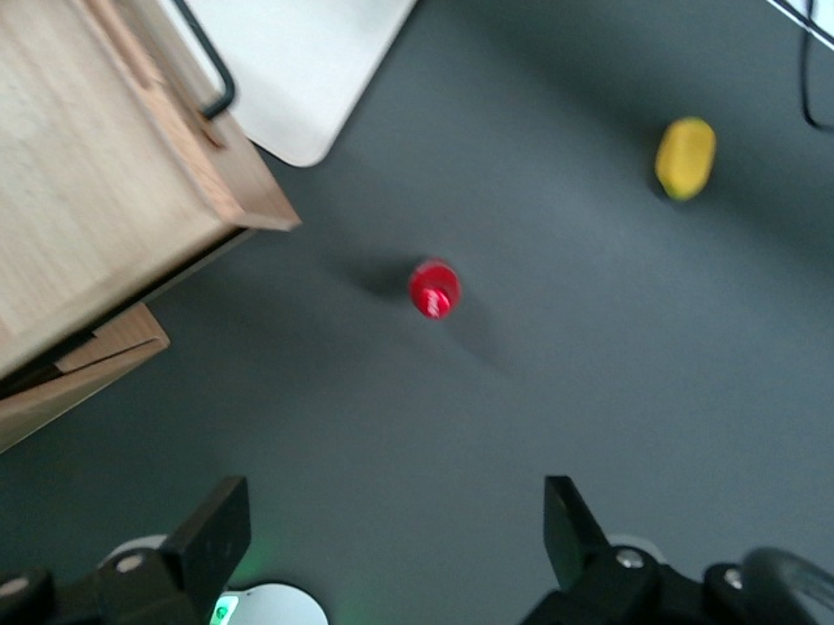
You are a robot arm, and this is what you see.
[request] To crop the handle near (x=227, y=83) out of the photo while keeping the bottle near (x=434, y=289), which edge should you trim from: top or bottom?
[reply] Top
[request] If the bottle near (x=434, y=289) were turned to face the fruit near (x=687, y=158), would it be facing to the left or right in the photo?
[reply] Right
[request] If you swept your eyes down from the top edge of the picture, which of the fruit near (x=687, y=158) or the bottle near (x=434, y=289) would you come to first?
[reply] The fruit
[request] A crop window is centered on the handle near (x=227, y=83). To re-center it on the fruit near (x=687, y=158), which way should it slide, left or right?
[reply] Right
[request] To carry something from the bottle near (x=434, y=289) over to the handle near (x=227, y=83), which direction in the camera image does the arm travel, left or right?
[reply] Left
